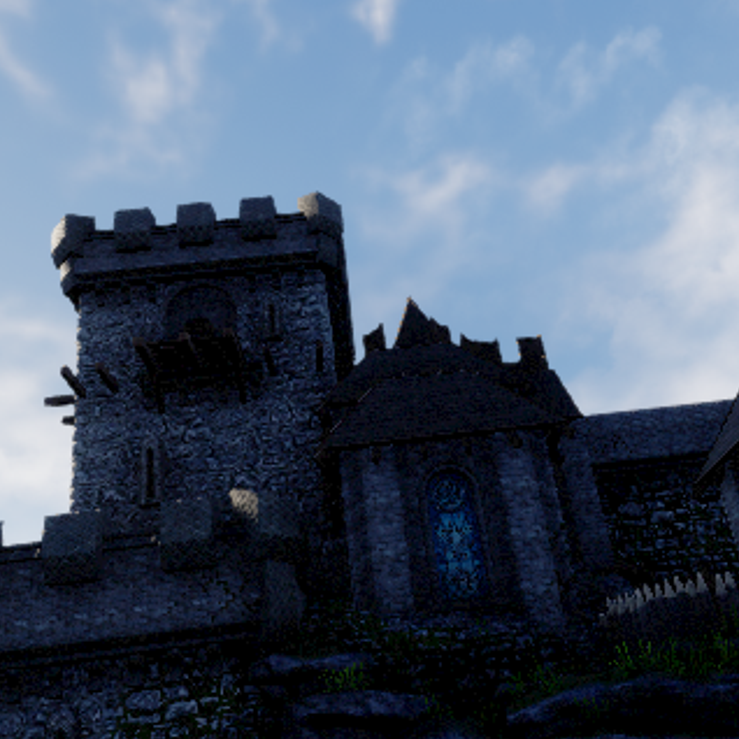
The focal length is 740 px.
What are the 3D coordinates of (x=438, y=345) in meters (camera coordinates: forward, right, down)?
(28.21, 2.63, -0.73)

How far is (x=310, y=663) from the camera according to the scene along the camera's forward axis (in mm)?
16796

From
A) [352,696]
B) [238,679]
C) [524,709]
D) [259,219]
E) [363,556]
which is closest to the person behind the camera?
[524,709]

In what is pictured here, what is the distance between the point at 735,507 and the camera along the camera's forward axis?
21.8 meters

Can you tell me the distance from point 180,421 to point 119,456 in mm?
2500

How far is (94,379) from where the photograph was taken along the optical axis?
29.3 meters

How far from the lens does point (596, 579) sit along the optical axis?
24.5 metres

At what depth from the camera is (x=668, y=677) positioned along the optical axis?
13.0 metres

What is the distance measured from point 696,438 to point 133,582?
26.2m

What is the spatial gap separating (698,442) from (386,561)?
2098 centimetres

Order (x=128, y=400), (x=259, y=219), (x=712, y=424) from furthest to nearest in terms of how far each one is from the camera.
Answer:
(x=712, y=424) > (x=259, y=219) > (x=128, y=400)

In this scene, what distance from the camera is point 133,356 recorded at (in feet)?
97.7

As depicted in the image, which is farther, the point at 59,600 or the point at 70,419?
the point at 70,419

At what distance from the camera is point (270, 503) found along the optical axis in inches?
781

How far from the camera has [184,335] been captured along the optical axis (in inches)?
1053

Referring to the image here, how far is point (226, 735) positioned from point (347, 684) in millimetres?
3362

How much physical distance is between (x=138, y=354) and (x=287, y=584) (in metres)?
14.1

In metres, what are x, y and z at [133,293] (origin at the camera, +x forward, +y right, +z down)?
(31.31, -9.41, -2.77)

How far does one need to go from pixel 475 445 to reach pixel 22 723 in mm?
13803

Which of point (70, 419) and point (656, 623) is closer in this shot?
point (656, 623)

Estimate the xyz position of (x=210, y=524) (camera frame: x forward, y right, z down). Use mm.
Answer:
(19312, -4138, 4144)

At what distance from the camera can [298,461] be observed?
27.2 meters

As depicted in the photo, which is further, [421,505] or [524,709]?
[421,505]
